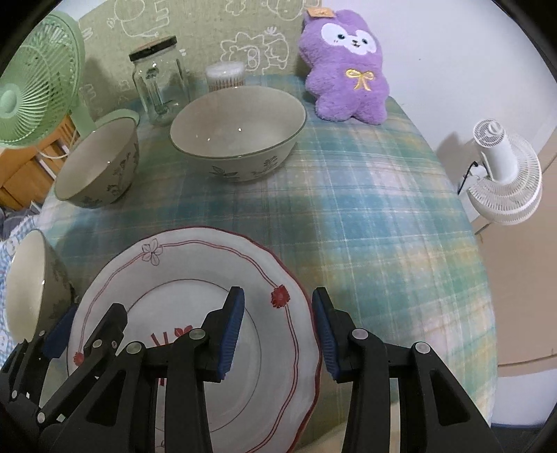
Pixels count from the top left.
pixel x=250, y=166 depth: 159 millimeters.
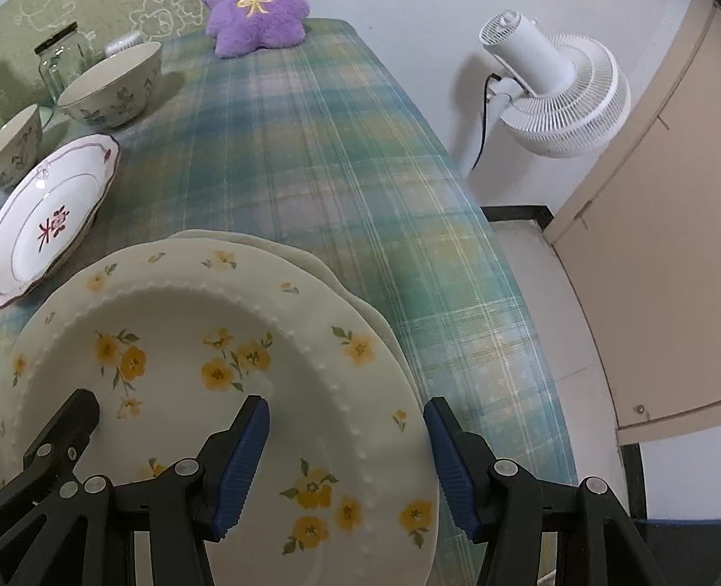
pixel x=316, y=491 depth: 104 millimeters.
